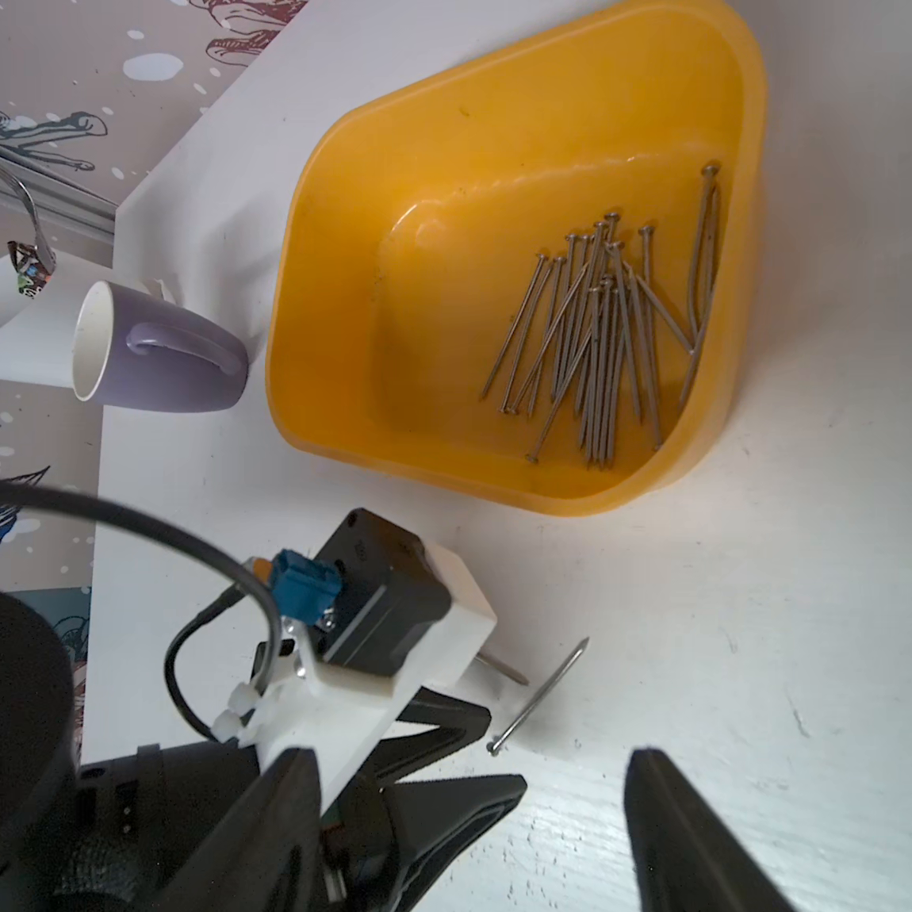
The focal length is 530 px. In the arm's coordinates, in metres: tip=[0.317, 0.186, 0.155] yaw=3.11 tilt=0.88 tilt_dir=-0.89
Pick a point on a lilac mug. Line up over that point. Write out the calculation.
Lilac mug: at (153, 358)
Where the gripper would land: (703, 661)
Error right in the image ≈ -0.330 m
Error up in the image ≈ 0.165 m
Image right, in the arm's axes = (cos(yaw), sin(yaw)) = (cos(3.11), sin(3.11)) = (-1.000, 0.032)
Image up, in the arm's axes = (-sin(yaw), cos(yaw)) = (-0.032, -1.000)
Move = error right · image right + error up · image up = -0.330 · (-1.000, 0.032) + 0.165 · (-0.032, -1.000) = (0.325, -0.176) m
Target = tip + move = (0.317, 0.186) + (0.325, -0.176) = (0.642, 0.010) m
Length of the move = √(0.325² + (-0.176)²) = 0.370 m
Already lined up (within 0.02 m)? 0.370 ≥ 0.02, so no
